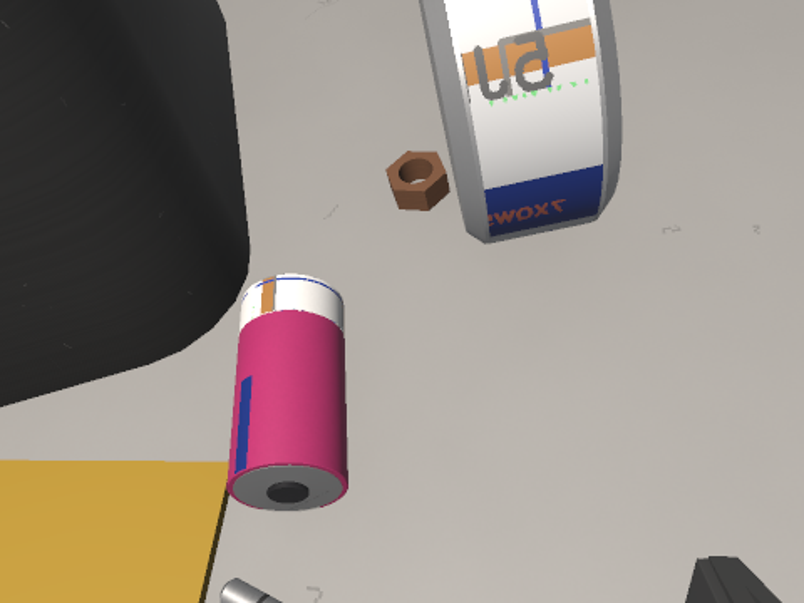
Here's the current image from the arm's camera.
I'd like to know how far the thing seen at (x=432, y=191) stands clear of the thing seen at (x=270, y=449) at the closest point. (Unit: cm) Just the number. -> 4.2
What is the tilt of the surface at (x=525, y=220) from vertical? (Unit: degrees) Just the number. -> 19
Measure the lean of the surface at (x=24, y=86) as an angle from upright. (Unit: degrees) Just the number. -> 0
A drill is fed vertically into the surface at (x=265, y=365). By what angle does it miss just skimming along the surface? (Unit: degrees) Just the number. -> 82
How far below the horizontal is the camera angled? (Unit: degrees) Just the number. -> 52
